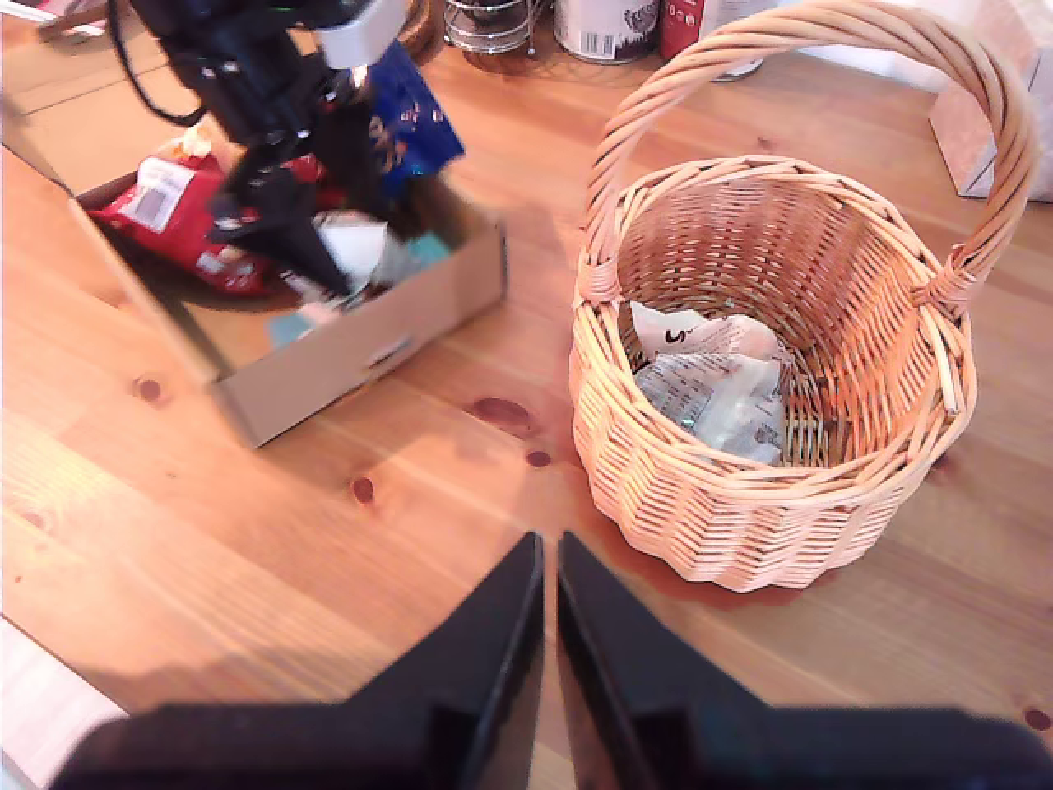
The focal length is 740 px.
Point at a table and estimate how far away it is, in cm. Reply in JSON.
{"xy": [249, 543], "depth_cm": 40.7}
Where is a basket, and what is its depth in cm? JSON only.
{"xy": [774, 494], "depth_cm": 29.5}
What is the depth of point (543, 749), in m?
0.345
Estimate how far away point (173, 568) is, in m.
0.398
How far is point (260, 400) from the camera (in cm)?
40.9
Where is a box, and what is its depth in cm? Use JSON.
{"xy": [354, 338], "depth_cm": 42.5}
